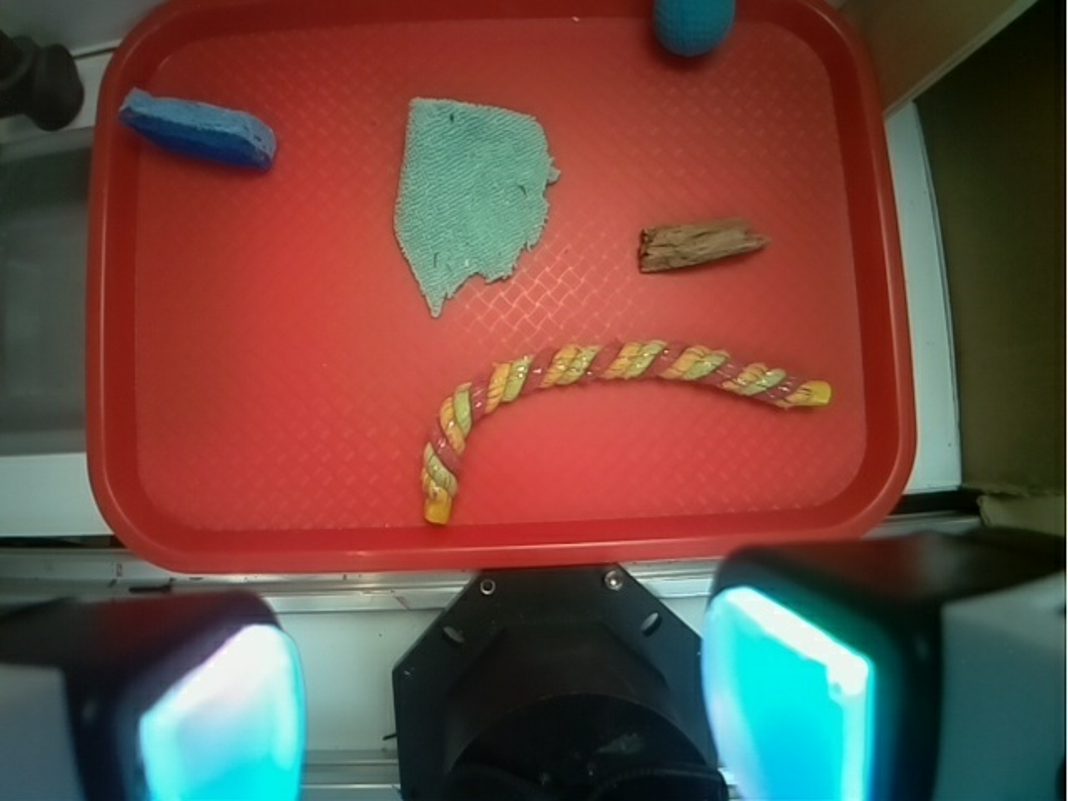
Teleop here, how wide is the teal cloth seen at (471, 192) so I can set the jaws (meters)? 0.074 m
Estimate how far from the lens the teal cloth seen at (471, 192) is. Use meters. 0.269 m
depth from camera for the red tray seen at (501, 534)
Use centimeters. 25.9 cm
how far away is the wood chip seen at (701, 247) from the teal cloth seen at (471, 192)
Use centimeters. 11.6 cm
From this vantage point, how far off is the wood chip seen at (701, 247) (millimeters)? 268 mm
